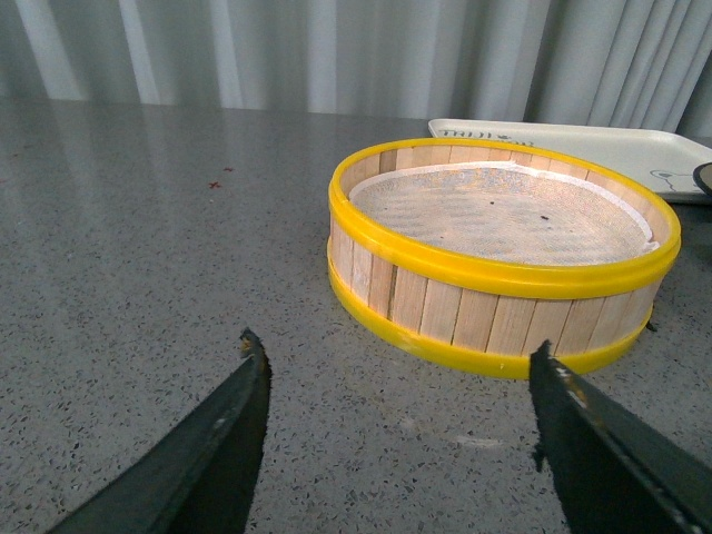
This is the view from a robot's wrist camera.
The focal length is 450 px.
Question: Sideways adjustment for the yellow-rimmed wooden steamer basket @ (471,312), in millimetres?
Answer: 48 mm to the right

Question: Along the line the hand is pointing, how far ahead of the fingertips does the yellow-rimmed wooden steamer basket lie, in millimetres?
Answer: ~101 mm

